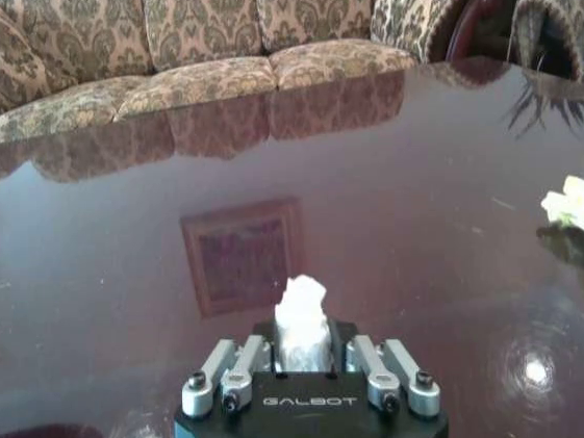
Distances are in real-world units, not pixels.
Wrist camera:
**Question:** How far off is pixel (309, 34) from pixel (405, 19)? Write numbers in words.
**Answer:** forty-seven centimetres

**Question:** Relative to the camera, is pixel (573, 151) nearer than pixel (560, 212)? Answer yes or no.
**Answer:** no

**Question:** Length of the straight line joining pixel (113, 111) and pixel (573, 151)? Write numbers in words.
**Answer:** one hundred twenty-four centimetres

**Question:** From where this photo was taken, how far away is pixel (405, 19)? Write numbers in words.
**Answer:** one hundred thirty-two centimetres

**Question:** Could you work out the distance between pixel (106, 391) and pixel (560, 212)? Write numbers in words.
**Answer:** forty-two centimetres

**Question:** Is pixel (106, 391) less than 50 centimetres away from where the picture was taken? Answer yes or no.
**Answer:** yes

